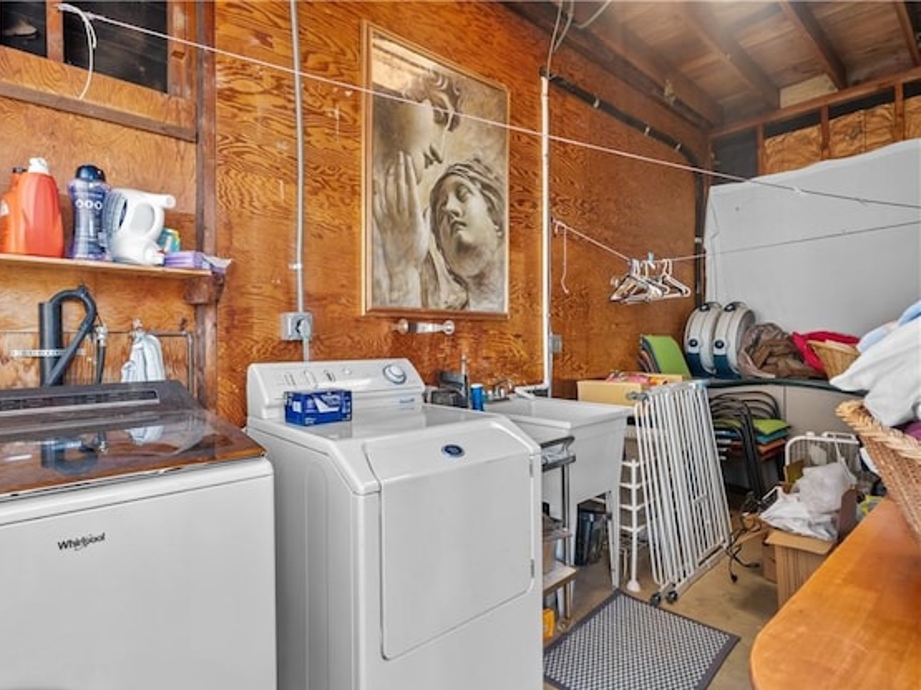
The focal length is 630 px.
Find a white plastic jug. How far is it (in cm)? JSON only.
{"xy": [135, 224], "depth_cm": 151.6}
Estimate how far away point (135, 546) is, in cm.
108.0
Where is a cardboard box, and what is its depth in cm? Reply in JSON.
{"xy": [623, 387], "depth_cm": 263.3}
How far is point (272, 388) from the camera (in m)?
1.676
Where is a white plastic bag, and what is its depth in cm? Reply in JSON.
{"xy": [799, 518], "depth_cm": 213.6}
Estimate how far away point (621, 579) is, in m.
2.428
